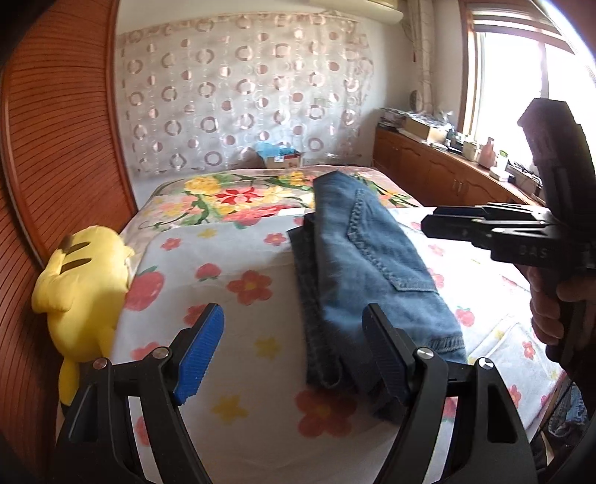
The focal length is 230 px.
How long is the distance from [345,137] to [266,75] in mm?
904

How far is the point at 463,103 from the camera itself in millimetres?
1166

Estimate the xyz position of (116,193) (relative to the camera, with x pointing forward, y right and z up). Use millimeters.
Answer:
(799, -800, 269)

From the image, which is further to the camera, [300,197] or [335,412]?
[300,197]

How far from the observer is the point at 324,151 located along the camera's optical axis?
193.5 centimetres

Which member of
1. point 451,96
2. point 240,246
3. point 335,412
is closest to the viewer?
point 335,412

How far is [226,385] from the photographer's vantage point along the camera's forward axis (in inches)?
6.81

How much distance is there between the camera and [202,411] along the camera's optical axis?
15.0cm

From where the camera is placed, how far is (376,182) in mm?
1295

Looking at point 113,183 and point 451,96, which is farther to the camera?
point 451,96

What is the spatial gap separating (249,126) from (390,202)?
4.276 ft

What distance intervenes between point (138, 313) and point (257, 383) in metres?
0.166

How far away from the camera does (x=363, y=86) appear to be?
5.272ft

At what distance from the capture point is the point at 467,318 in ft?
0.690

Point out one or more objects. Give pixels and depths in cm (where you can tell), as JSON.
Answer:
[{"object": "yellow plush toy", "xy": [82, 286]}, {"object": "wooden cabinet", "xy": [440, 167], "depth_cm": 130.7}, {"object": "white floral sheet", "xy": [238, 282], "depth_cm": 27.3}, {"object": "wooden wardrobe", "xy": [56, 148]}, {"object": "flowered blanket", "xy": [238, 197], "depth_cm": 106.3}]

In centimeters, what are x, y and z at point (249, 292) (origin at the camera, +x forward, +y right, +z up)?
(26.1, -4.9, -4.7)

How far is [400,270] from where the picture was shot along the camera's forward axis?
221 millimetres

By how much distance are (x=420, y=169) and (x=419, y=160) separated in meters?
0.073
